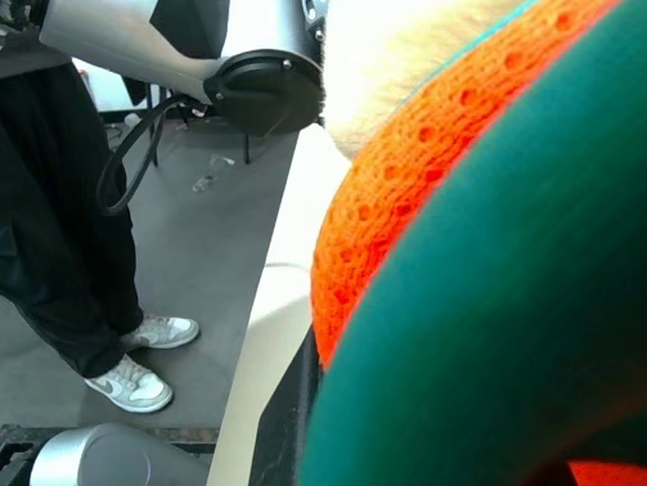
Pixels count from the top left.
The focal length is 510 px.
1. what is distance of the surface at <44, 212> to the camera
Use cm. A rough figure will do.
Around 90cm.
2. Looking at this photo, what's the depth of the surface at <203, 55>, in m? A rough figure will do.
About 0.28m from the camera.
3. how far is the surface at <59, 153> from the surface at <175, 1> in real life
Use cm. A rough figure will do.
Somewhere around 77cm.
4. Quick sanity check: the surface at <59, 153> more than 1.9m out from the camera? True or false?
False
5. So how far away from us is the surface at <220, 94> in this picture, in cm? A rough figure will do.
About 29cm.
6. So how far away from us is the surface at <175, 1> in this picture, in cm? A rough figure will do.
Maybe 26cm.
